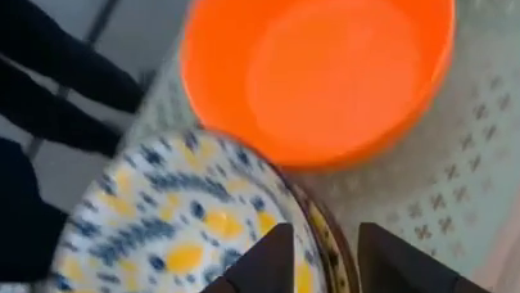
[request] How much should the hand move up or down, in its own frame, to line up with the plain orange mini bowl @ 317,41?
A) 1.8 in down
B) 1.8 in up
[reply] B
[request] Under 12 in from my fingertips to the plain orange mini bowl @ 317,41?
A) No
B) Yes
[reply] B
